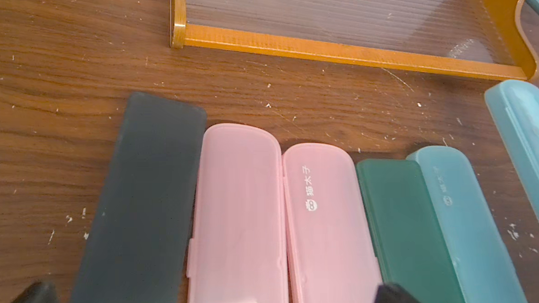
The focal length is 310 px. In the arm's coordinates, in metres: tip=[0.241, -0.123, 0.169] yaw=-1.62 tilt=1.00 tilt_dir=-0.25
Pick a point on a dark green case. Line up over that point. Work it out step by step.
Dark green case: at (415, 264)
Spot straight below the gripper: (169, 290)
Gap right in the picture ≈ 0.209 m
Gap up in the picture ≈ 0.017 m
Picture right, in the arm's axes = (cos(yaw), sin(yaw)) = (cos(-1.62), sin(-1.62)) = (-0.049, -0.999)
Picture up, in the arm's axes = (-sin(yaw), cos(yaw)) = (0.999, -0.049)
Move = gap right × picture right + gap up × picture up = 0.209 × (-0.049, -0.999) + 0.017 × (0.999, -0.049) = (0.007, -0.210) m
Goal = tip + move = (0.241, -0.123) + (0.007, -0.210) = (0.248, -0.333) m
Distance to move = √(0.007² + (-0.210)²) = 0.210 m
Already lined up (within 0.02 m)? 0.210 ≥ 0.02, so no
